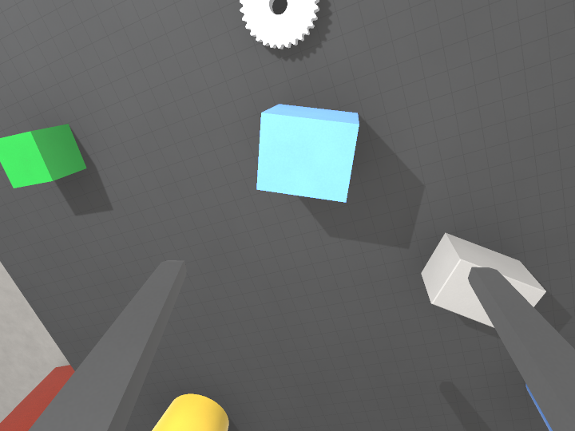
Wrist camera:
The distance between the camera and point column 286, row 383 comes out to 0.318 metres.
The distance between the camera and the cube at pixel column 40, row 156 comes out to 0.232 metres.
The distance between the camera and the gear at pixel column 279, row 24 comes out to 0.201 metres.
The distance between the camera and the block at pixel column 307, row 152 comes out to 0.186 metres.
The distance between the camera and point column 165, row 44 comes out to 0.225 metres.
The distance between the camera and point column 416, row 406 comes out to 0.303 metres.
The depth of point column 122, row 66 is 0.235 metres.
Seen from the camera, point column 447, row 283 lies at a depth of 0.214 metres.
